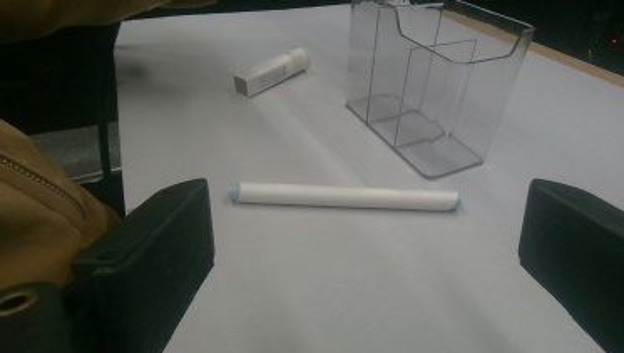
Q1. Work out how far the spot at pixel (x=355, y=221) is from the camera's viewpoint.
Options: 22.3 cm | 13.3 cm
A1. 22.3 cm

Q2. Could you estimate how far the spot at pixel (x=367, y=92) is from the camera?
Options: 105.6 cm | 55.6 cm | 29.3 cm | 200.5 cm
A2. 29.3 cm

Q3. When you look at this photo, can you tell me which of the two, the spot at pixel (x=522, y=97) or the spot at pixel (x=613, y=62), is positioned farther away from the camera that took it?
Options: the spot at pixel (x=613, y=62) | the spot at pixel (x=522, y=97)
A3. the spot at pixel (x=613, y=62)

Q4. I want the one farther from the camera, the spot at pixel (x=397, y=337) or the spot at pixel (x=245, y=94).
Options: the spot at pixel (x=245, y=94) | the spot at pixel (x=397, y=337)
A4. the spot at pixel (x=245, y=94)

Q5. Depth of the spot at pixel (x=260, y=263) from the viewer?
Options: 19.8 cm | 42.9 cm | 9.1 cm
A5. 19.8 cm

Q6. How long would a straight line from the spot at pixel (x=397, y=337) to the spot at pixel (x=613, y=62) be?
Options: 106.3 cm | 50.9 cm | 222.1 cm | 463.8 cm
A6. 222.1 cm

